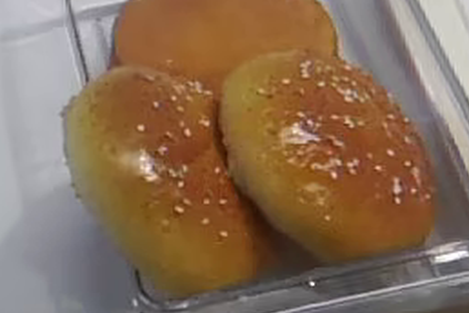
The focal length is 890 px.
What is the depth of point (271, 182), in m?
0.293
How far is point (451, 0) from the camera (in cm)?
41.6
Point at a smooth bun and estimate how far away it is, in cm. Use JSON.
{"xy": [222, 17], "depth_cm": 36.6}
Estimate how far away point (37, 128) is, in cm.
38.9
